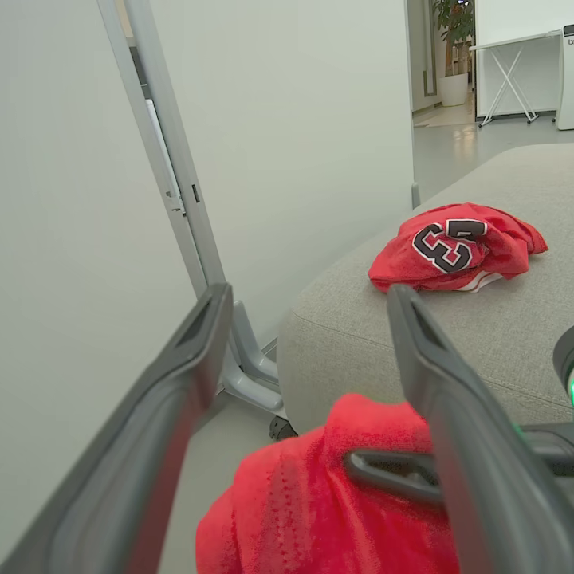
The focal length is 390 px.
Operator: I need the width of the red jersey near (458, 246). Give it in centimetres. Answer in JSON.
Robot: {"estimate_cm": 10.7}
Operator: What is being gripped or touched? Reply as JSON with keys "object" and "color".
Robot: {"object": "cloth", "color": "red"}
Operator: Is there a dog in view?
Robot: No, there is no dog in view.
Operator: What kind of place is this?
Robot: It is an indoor room with a grey floor, white panels and a grey upholstered seat.
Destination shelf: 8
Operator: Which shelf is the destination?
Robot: Shelf 8
